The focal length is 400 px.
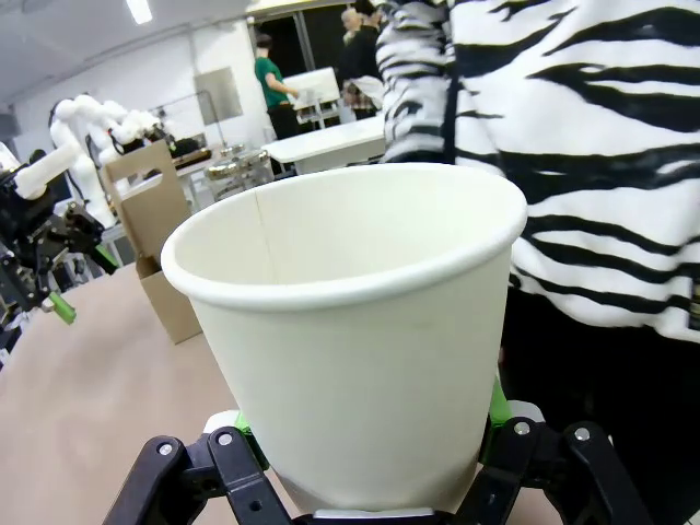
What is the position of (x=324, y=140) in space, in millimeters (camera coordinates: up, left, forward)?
(556, 112, 1636)

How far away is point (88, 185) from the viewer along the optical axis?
1.69m

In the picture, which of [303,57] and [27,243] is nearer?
[27,243]

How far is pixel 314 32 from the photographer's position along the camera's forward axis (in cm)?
553.2

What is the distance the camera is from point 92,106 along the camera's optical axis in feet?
5.42

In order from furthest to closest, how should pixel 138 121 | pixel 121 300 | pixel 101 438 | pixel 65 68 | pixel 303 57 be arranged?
pixel 303 57
pixel 65 68
pixel 138 121
pixel 121 300
pixel 101 438

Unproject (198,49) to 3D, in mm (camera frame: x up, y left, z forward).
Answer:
(3328, 2287, 5049)

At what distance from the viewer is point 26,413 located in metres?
0.36

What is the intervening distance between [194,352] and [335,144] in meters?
1.21

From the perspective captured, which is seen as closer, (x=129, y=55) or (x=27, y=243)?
(x=27, y=243)

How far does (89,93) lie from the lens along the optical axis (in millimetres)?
4612

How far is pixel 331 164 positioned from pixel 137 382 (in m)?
1.26

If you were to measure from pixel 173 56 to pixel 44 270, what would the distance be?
607.3 cm

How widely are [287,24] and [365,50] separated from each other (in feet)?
12.64

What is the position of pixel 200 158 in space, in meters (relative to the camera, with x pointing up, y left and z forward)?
(0.581, 0.771, 1.899)

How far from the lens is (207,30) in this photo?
4.98 meters

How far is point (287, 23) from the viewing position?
5.35 meters

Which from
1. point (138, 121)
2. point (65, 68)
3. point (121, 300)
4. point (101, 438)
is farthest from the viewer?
point (65, 68)

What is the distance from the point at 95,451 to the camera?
0.30 metres

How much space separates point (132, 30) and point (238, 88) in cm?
191.9

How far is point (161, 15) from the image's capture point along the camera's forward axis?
157.81 inches

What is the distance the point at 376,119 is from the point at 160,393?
179.9 centimetres

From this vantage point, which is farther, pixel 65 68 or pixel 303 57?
pixel 303 57
